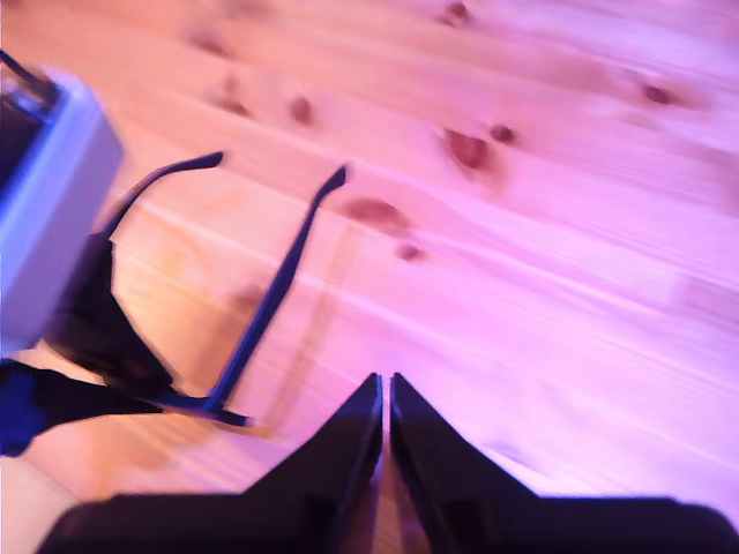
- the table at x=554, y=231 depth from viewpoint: 32.5 cm.
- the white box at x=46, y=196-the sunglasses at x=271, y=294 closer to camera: The white box.
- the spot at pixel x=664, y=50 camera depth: 37.1 cm.
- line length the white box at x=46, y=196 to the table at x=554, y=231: 27.7 cm.
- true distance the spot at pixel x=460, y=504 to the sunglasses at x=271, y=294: 28.3 cm.
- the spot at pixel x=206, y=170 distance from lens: 38.8 cm.
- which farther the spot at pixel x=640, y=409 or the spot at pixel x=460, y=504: The spot at pixel x=640, y=409.
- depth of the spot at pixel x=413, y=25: 41.9 cm.
